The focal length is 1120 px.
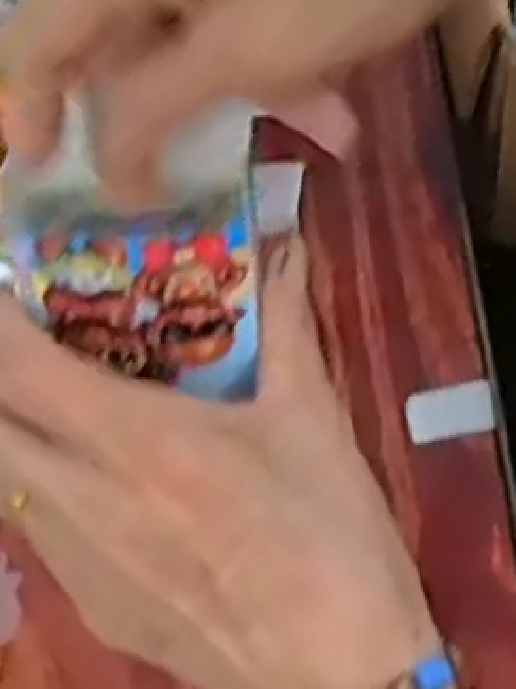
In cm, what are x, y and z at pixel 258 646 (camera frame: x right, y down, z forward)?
(0.1, 7.5, 29.7)

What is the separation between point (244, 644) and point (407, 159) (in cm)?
20.3

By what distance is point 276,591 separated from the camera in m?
0.292

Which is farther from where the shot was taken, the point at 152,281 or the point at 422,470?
the point at 422,470

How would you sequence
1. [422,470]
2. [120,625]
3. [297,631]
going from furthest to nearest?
[422,470]
[120,625]
[297,631]

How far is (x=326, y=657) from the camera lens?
0.951ft

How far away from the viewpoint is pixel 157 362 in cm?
32.4

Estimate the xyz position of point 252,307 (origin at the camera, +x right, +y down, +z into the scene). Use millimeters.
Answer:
(-1, -11, 317)

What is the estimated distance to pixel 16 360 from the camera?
30.3 centimetres

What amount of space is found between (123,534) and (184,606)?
2.4 cm

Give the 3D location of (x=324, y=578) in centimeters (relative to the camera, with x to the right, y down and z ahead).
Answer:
(1.7, 5.8, 29.3)

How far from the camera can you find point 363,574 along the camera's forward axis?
0.297 meters

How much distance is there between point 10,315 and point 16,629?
15.6cm

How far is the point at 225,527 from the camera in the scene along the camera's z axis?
0.291m

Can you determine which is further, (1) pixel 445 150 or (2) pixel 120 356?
(1) pixel 445 150

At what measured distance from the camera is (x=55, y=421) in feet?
0.977

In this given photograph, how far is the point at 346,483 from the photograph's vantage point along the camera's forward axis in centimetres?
30.7

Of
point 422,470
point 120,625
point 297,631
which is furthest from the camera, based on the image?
point 422,470

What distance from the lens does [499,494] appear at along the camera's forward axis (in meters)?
0.408

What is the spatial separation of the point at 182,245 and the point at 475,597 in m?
0.185

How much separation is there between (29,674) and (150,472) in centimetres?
16.0
